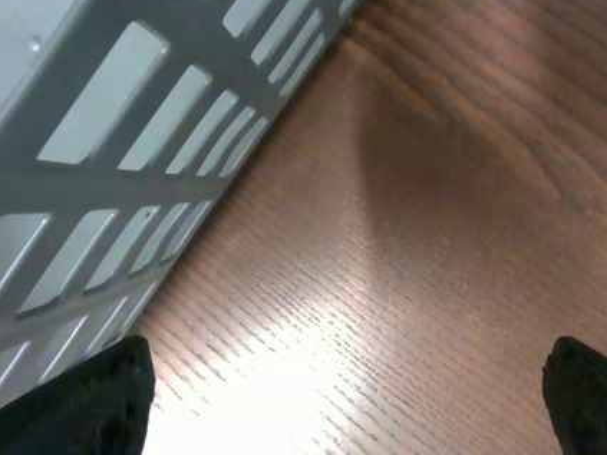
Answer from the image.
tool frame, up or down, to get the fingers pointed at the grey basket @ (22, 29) up
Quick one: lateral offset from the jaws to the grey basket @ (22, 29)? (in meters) 0.158 m to the left
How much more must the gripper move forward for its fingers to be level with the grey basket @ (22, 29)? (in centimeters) approximately 16.7 cm
